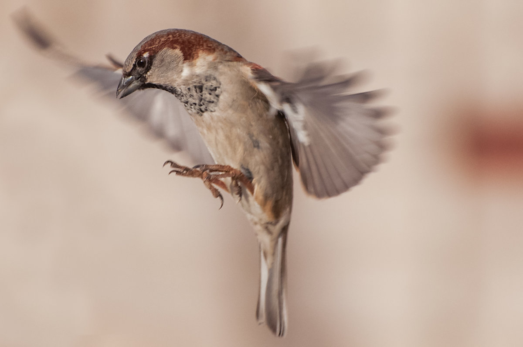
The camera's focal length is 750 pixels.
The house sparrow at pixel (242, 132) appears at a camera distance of 34.2 cm.
